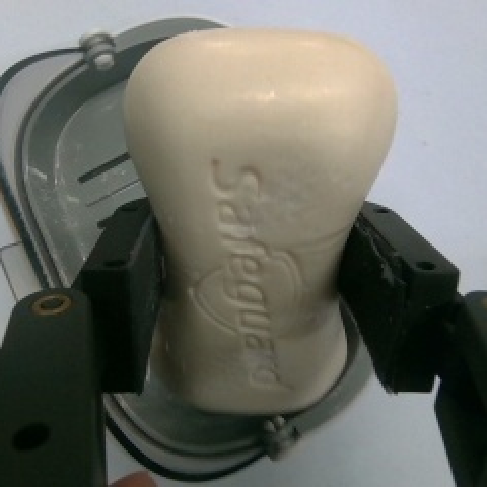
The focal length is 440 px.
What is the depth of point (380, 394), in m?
0.163
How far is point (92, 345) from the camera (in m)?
0.066
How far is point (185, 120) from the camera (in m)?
0.078
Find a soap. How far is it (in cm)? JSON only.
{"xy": [260, 106], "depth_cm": 7.7}
